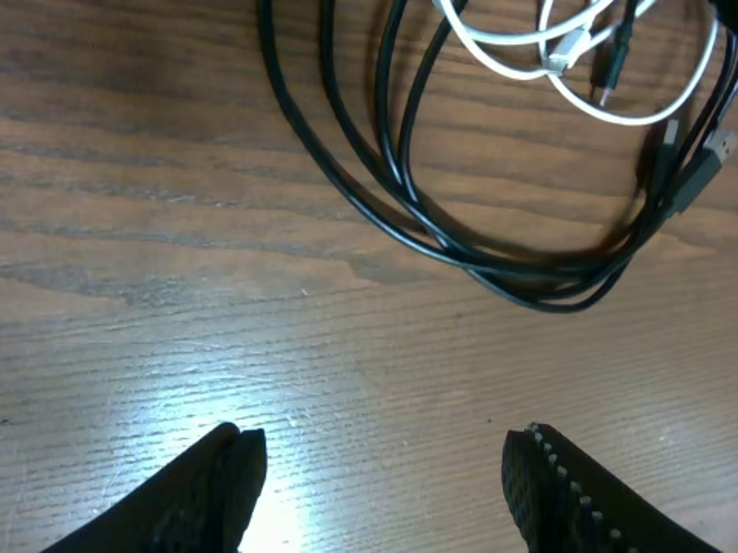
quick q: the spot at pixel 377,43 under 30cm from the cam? Yes
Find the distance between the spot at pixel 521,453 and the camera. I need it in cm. 9.2cm
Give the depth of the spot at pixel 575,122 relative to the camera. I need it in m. 0.219m
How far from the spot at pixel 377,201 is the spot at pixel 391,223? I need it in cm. 1.0cm
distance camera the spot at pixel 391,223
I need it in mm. 195mm
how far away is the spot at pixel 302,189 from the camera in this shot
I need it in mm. 183mm
